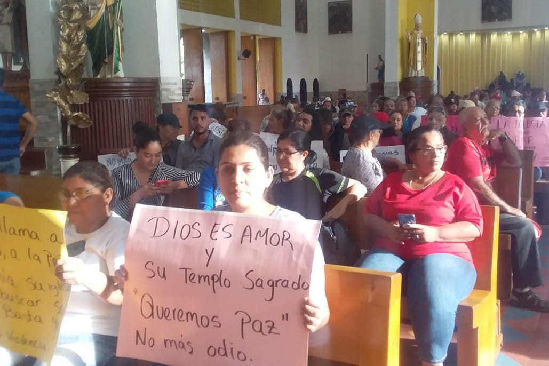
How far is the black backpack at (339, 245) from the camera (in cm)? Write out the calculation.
Edge pixels: (338, 219), (338, 265)
True size ≈ 25.5 cm
Size in the image = 265 - 219 = 46 px
Focal length ≈ 570 px
Depth = focal length · true size / size in the image = 570 · 25.5 / 46 = 316.0 cm
